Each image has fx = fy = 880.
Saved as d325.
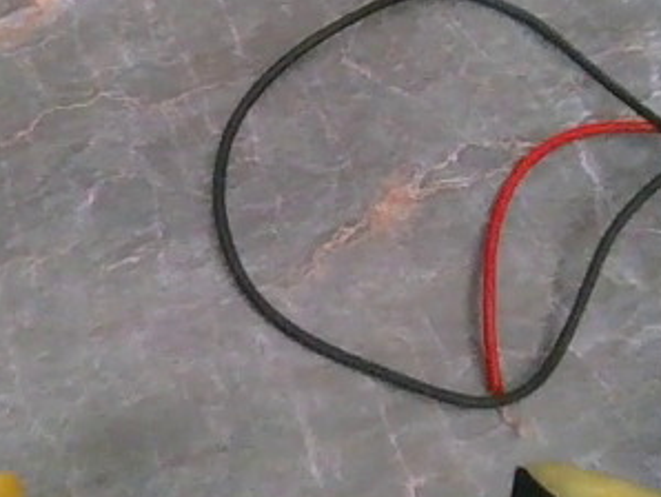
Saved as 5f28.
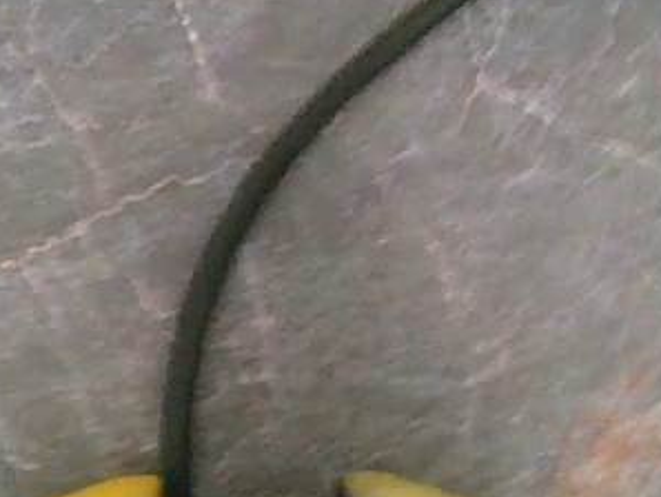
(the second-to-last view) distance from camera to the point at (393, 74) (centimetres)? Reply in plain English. About 25.1 cm.
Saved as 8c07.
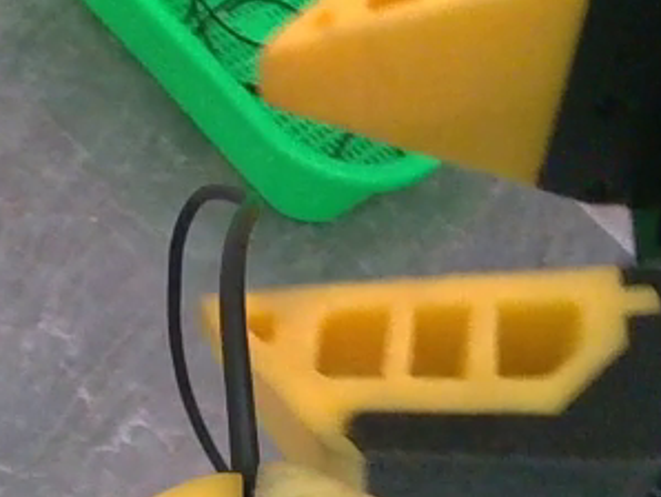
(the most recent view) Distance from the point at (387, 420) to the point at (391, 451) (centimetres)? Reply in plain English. roughly 0.4 cm
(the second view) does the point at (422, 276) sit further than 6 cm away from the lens Yep.
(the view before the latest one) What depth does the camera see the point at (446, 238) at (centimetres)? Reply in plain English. I'd estimate 9.8 cm.
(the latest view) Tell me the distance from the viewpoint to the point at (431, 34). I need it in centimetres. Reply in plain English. About 15.4 cm from the camera.
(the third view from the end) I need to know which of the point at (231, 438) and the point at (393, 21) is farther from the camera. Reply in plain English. The point at (393, 21) is further away.
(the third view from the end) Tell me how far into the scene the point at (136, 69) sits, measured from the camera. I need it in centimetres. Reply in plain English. 23.4 cm from the camera.
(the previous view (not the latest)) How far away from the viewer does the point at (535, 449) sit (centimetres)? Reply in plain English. Maybe 9.9 cm.
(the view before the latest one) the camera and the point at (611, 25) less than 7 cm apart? Nope.
